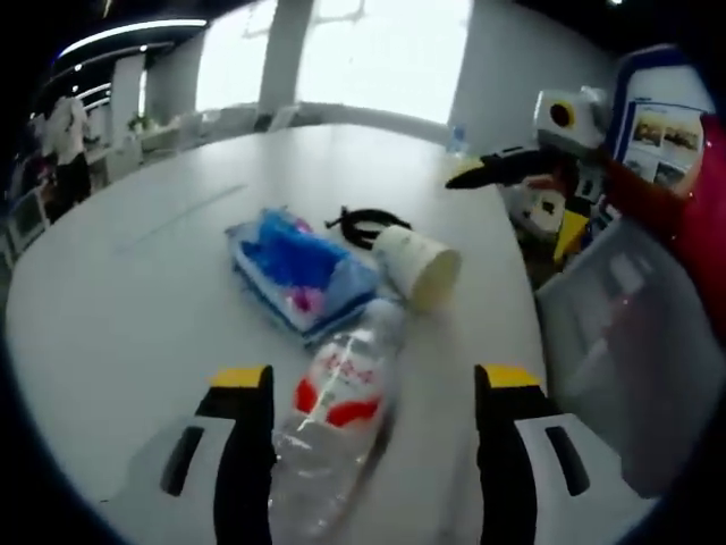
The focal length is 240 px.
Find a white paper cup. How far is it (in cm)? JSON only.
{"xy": [422, 267], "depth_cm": 21.0}
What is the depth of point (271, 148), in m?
0.75
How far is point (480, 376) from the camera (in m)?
0.10
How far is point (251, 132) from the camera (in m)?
1.98
